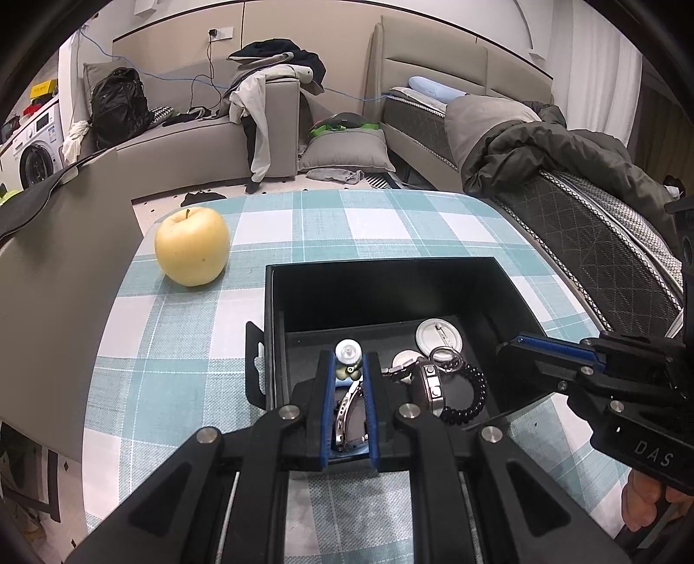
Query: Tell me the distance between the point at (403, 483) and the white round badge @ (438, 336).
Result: Best guess: 4.8 in.
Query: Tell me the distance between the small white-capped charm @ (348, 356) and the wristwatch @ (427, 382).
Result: Best guess: 2.3 in.
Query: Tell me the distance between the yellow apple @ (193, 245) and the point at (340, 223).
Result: Best guess: 7.3 in.
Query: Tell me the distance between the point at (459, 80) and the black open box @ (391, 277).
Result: Best guess: 78.9 in.
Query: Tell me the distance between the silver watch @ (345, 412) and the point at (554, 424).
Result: Best guess: 7.5 in.
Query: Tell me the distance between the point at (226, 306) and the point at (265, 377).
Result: Best guess: 5.4 in.
